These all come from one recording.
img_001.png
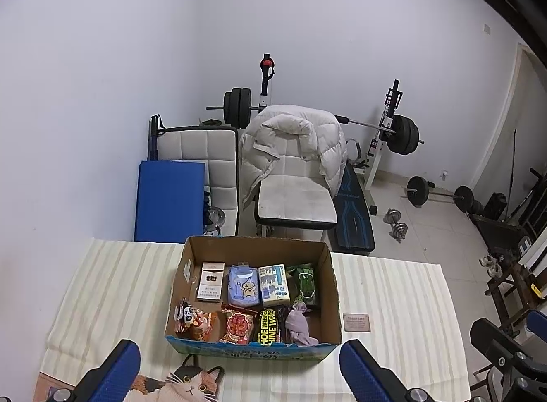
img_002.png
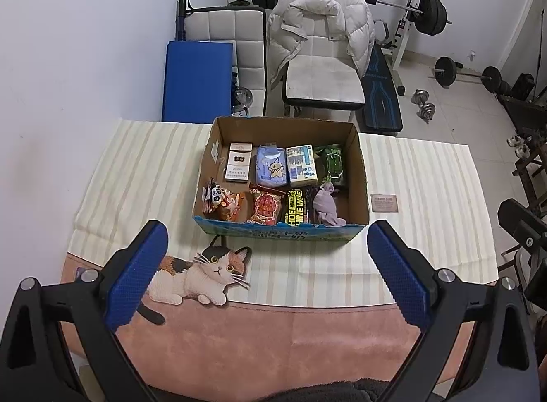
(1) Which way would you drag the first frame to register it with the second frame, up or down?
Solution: Up
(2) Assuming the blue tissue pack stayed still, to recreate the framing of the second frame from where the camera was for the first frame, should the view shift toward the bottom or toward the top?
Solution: Toward the bottom
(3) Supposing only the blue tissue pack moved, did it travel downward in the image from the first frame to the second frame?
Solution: No
